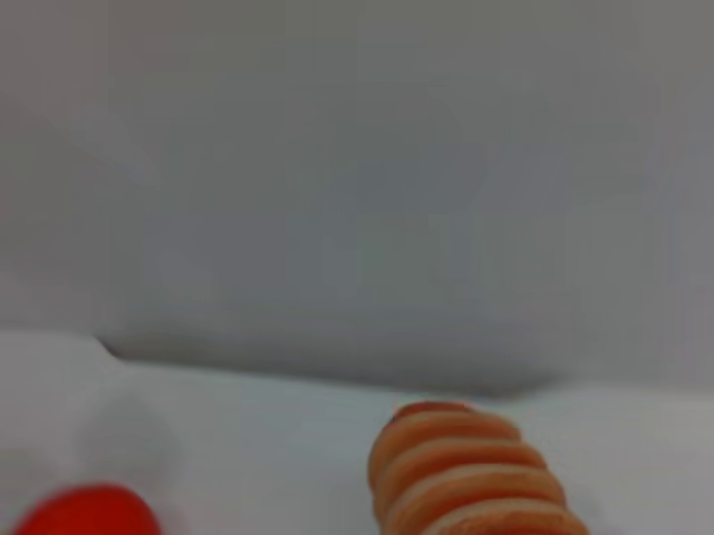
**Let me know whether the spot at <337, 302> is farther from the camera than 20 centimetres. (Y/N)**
Y

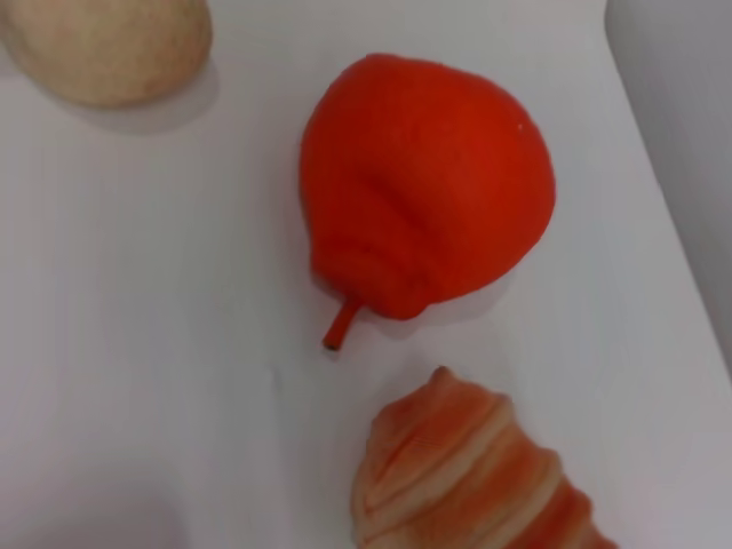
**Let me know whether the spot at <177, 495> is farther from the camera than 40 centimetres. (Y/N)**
N

